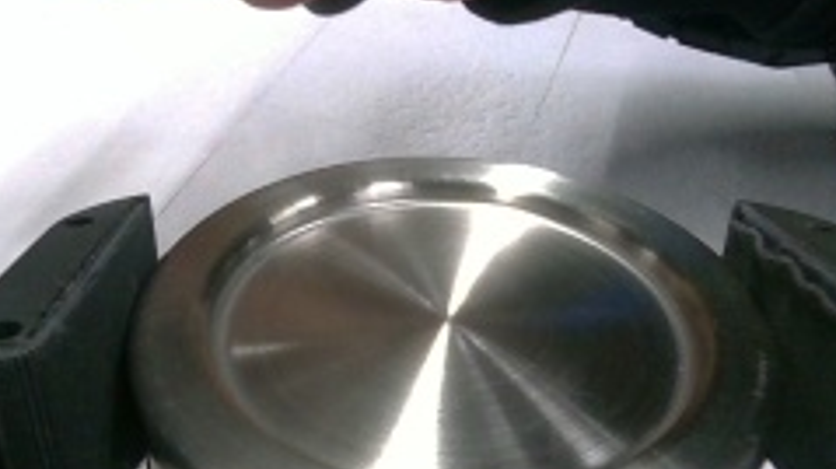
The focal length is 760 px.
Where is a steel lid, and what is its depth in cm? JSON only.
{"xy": [445, 425], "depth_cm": 8.0}
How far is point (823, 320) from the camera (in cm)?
8.4
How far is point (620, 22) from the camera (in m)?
0.318
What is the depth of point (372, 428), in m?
0.080
